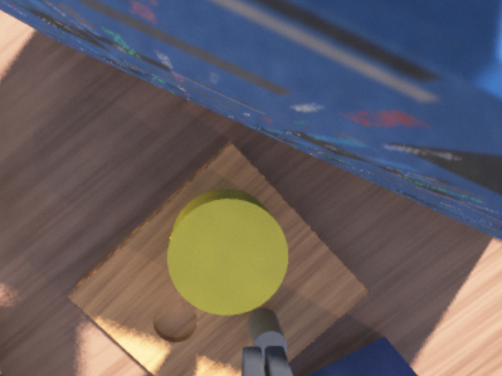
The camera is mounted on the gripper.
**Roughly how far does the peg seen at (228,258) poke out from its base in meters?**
0.020

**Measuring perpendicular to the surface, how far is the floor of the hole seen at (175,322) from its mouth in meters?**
0.004

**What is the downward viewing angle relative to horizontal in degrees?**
79

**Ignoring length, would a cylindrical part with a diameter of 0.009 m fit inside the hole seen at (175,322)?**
yes

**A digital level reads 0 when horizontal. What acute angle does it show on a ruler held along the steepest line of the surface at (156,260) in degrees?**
0

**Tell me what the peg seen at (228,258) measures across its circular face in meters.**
0.040

